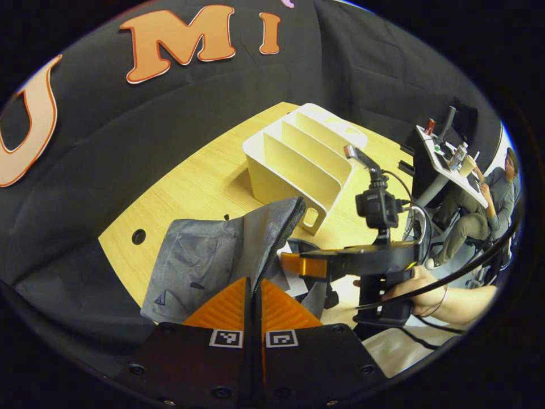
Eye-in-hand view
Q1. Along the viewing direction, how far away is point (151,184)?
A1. 21.1 in

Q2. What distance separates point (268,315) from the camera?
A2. 3.5 in

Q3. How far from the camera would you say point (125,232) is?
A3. 17.0 in

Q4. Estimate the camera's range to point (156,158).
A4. 19.0 in

